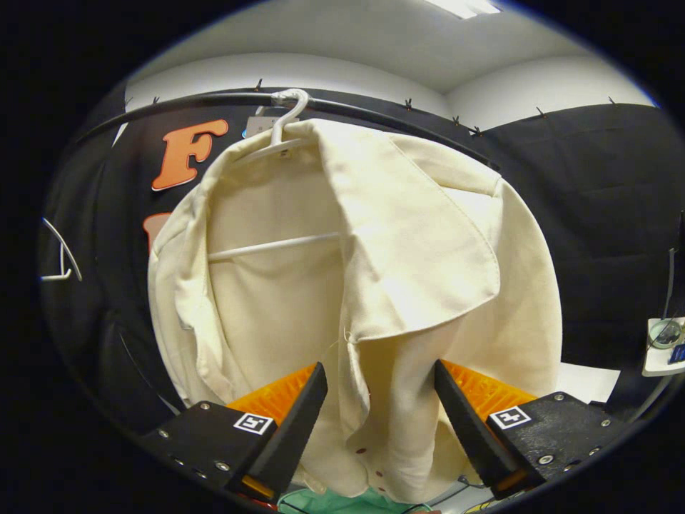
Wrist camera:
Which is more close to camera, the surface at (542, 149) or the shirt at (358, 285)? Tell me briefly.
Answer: The shirt at (358, 285), by the look of it.
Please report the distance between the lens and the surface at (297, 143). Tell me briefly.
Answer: About 17.9 cm from the camera.
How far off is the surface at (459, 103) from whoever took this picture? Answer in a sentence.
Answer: I'd estimate 158.7 cm.
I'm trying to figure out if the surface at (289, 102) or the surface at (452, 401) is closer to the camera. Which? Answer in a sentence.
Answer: The surface at (452, 401) is closer.
